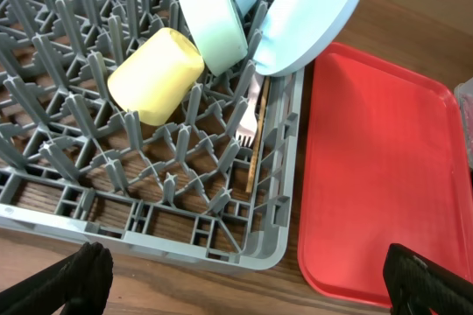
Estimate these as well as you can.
The horizontal offset in the image from the tool tip to the red tray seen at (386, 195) is 8.2 inches right.
To be level with the red tray, the gripper must still advance 11.4 inches.
The axial distance from the jaws to the white fork is 10.4 inches.
